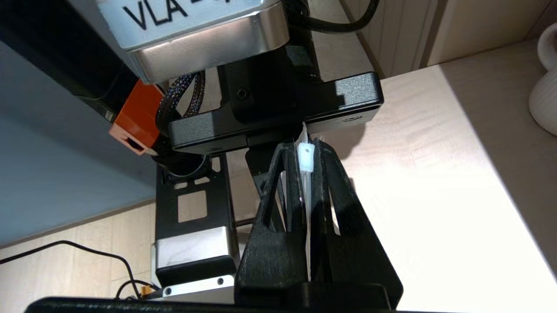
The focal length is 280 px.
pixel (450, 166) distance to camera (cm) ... 32.1
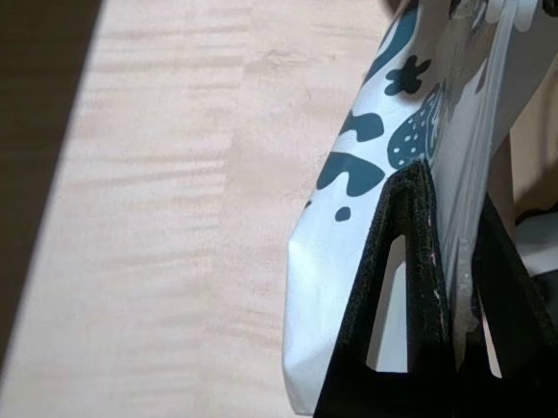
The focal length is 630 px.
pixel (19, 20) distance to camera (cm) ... 33.6
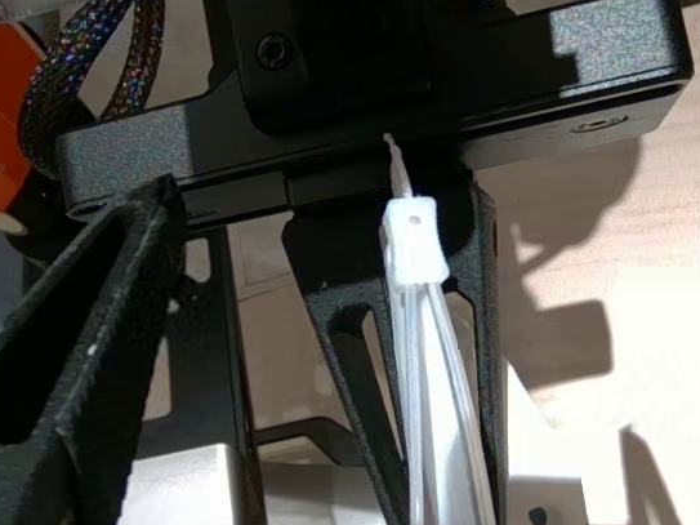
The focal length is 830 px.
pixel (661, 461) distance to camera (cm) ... 31.1
